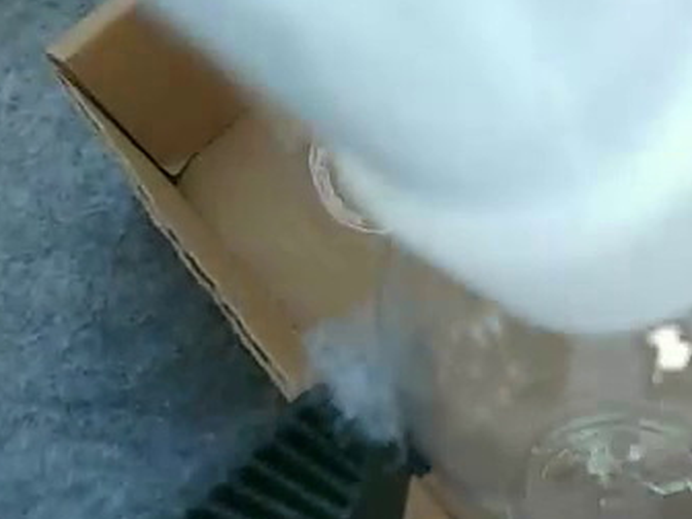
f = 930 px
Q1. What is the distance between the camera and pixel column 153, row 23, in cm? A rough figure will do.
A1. 19 cm from the camera.

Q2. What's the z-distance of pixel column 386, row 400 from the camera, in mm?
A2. Approximately 108 mm.

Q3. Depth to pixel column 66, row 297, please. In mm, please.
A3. Its depth is about 213 mm.

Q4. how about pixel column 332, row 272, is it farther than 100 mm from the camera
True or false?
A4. true

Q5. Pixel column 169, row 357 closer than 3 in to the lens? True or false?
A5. false

